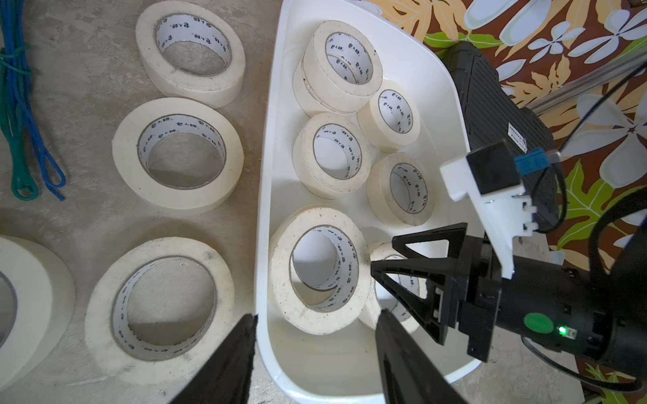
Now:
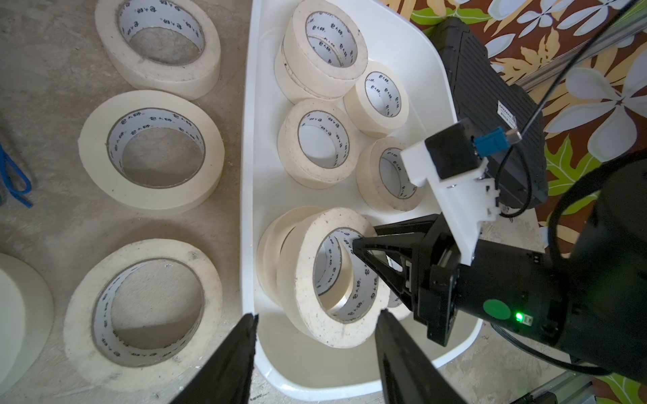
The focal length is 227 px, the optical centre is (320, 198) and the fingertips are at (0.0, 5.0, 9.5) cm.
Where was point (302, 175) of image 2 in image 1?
[315, 184]
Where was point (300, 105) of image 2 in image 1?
[316, 118]
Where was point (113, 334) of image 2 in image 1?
[128, 327]
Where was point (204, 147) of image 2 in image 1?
[225, 153]
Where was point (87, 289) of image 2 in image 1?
[109, 281]
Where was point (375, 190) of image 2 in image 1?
[385, 203]
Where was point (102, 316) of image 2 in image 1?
[120, 308]
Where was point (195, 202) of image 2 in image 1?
[212, 205]
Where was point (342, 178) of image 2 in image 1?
[353, 190]
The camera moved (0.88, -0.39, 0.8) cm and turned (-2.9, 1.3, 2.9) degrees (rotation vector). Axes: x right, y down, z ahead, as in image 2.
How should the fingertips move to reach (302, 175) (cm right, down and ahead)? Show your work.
Match in image 1: (315, 184)
Lens distortion: small
With the camera's turn undone = (315, 184) rotated by (2.9, -1.3, -2.9) degrees = (309, 173)
Shift in x = 309 - 302 = 7 px, too small to triangulate
Estimated depth ~ 29.5 cm
Right of the camera ~ -2.4 cm
Down from the camera ~ -2.8 cm
Offset = (right, down, depth) - fingertips = (-2.4, -2.8, 29.5) - (0.0, 5.0, 9.5) = (-2.4, -7.8, 20.0) cm
Between the fingers? no
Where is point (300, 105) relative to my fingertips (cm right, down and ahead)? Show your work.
Match in image 1: (316, 118)
Lens distortion: small
With the camera's turn undone = (316, 118) rotated by (2.9, -1.3, -2.9) degrees = (306, 105)
Shift in x = 306 - 300 = 6 px, too small to triangulate
Estimated depth ~ 30.4 cm
Right of the camera ~ -2.7 cm
Down from the camera ~ -11.6 cm
Offset = (right, down, depth) - fingertips = (-2.7, -11.6, 30.4) - (0.0, 5.0, 9.5) = (-2.7, -16.6, 20.9) cm
Between the fingers? no
